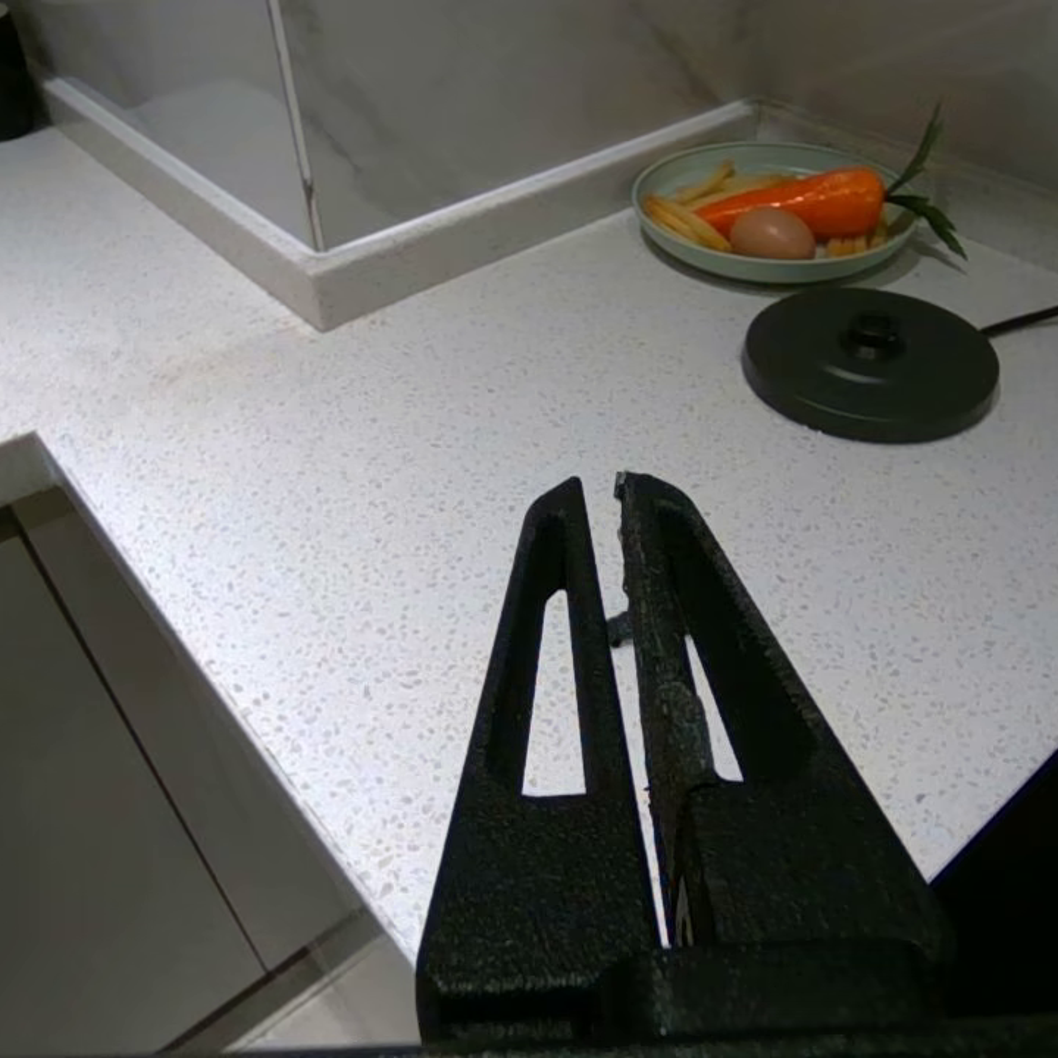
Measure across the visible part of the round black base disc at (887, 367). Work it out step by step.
True size ≈ 13.7 cm
Endpoints: (745, 346), (994, 384)
Apparent size = √((994 - 745)² + (384 - 346)²) = 252 px
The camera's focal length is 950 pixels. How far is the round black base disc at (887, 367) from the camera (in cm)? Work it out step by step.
Depth = focal length × true size / apparent size = 950 × 13.7 / 252 = 51.6 cm
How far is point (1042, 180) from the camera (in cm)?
63.1
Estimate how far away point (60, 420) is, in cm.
53.9
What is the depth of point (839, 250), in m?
0.638
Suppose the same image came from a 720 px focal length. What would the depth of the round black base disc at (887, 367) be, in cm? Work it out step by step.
Depth = focal length × true size / apparent size = 720 × 13.7 / 252 = 39.1 cm
